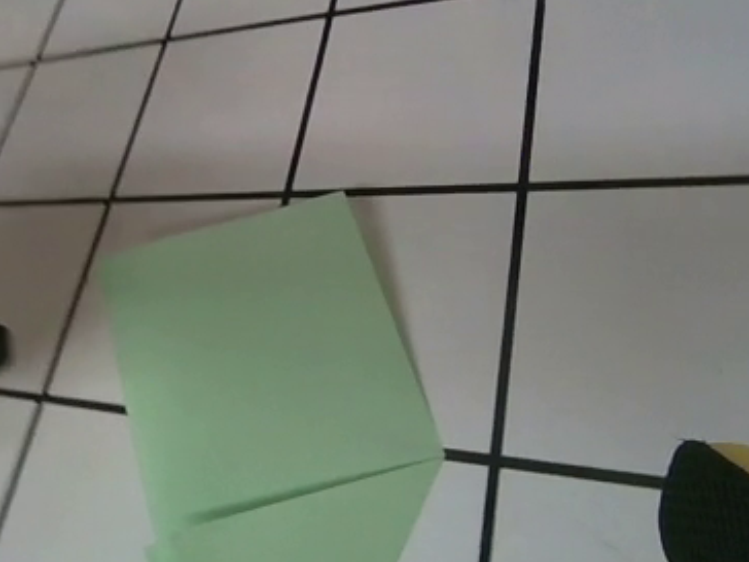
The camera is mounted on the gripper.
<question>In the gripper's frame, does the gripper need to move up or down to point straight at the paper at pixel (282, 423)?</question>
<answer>down</answer>
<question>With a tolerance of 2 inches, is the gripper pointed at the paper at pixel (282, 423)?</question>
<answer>no</answer>
